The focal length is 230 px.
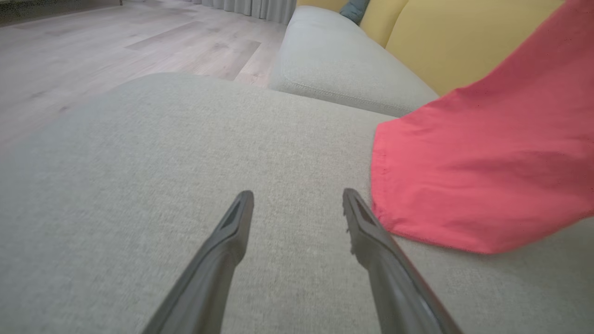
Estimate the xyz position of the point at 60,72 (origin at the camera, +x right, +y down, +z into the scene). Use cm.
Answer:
(-111.0, -49.3, 99.8)

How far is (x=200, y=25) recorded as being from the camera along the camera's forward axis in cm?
213.8

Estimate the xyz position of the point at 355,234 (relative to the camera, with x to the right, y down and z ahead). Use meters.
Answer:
(0.022, 0.021, 0.084)

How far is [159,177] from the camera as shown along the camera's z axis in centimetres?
19.9

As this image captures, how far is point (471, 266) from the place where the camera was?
19.5 centimetres

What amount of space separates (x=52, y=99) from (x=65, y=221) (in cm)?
109.6

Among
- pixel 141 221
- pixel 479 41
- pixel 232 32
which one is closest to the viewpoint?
pixel 141 221

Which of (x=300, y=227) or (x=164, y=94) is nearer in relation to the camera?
(x=300, y=227)

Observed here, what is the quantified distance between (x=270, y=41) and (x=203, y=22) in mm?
719

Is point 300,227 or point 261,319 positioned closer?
point 261,319

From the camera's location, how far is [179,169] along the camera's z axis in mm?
210

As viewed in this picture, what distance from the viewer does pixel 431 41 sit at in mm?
931

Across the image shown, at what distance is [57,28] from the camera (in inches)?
54.64

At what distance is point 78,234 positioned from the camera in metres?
0.152

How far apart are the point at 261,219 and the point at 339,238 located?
0.221 ft

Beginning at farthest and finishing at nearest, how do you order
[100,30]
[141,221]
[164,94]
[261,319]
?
[100,30] → [164,94] → [141,221] → [261,319]

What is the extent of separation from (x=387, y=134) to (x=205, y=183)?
24.2 cm

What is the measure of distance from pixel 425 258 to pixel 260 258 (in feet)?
0.457

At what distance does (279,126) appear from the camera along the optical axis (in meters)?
0.298

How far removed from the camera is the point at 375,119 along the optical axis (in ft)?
1.277

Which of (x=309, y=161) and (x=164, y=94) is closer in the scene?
(x=309, y=161)

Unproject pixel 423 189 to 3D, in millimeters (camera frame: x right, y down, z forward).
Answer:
(129, 12, 230)

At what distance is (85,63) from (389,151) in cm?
156.1
